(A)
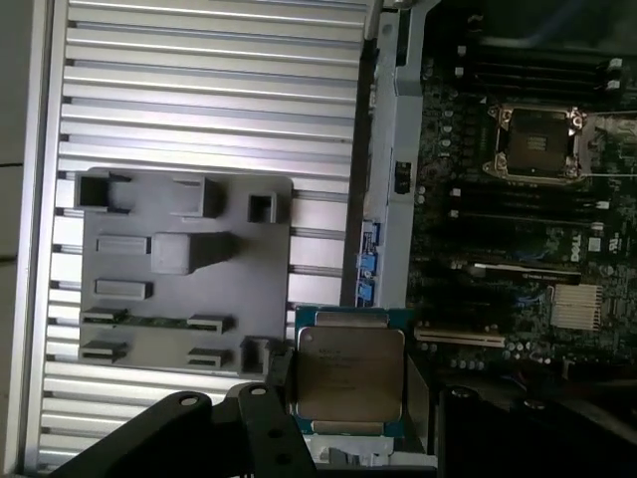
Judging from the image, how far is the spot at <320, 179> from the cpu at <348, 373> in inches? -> 11.1 inches.
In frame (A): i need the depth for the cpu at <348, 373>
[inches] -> 6.2 inches.
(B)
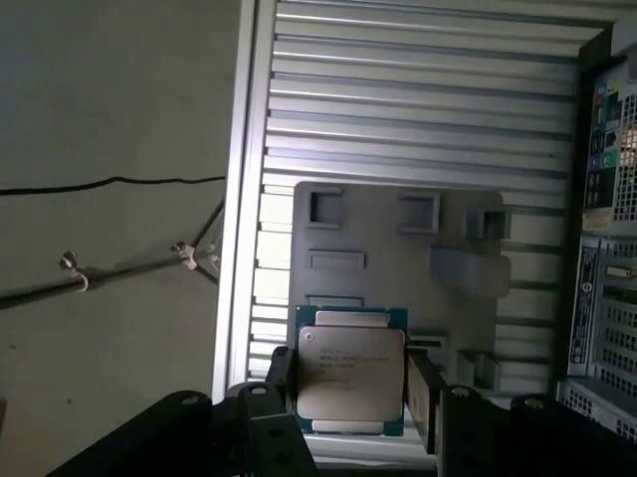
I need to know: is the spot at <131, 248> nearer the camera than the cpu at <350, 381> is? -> No.
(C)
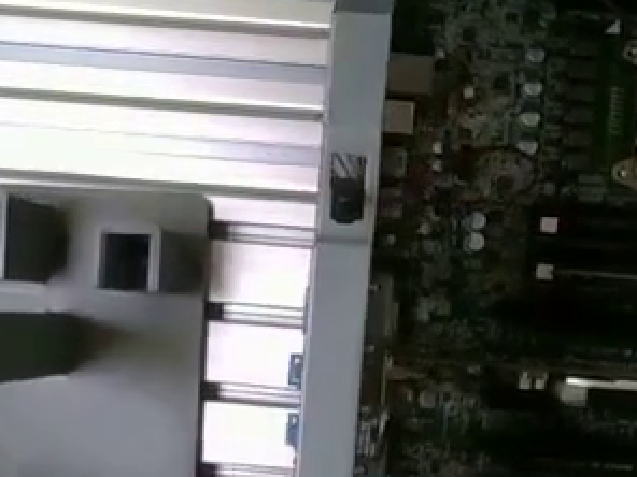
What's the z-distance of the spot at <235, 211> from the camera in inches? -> 16.8 inches.
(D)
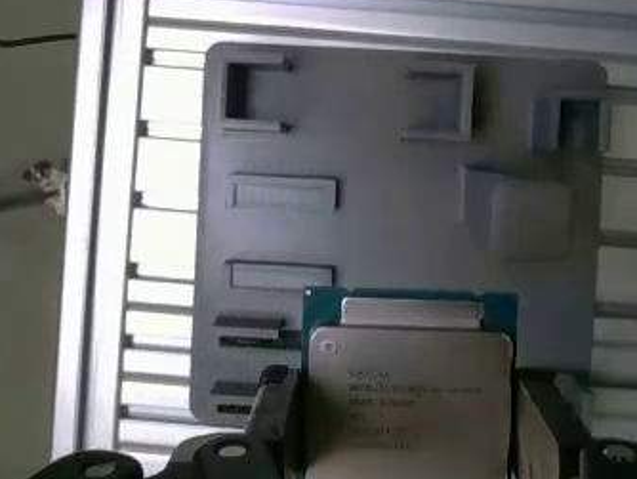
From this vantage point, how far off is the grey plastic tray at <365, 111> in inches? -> 15.8 inches.
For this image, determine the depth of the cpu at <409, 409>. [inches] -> 6.3 inches.
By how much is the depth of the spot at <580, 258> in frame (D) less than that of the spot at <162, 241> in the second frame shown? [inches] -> 32.7 inches.
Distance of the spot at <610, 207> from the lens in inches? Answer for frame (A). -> 15.3 inches.
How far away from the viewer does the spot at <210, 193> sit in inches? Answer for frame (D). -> 16.2 inches.
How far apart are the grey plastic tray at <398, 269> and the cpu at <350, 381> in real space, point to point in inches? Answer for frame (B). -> 10.3 inches.
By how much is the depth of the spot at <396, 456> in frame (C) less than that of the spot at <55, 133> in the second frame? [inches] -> 33.4 inches.
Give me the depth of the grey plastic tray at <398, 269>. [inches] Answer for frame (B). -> 16.1 inches.
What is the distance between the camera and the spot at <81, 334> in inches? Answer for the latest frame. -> 17.0 inches.
